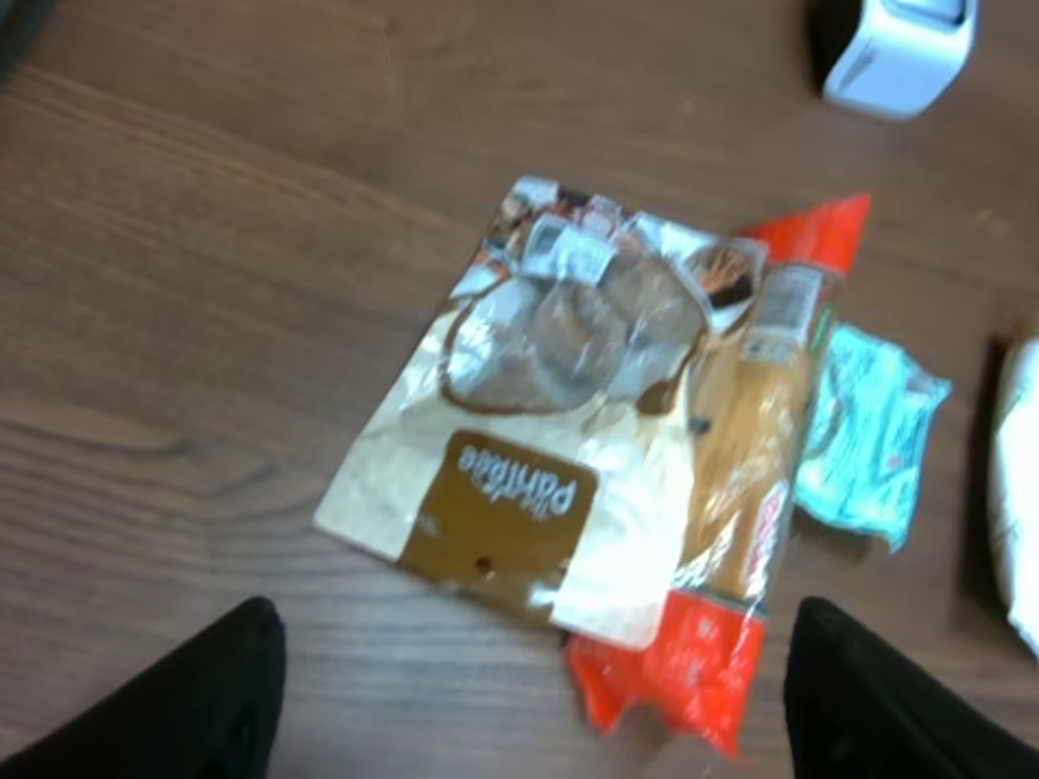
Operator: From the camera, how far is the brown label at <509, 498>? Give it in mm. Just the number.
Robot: 306
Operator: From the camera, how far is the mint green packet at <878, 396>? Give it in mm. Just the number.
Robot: 394
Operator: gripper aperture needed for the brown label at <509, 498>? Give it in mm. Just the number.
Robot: 67
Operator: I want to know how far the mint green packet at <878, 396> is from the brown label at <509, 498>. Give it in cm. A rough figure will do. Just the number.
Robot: 23
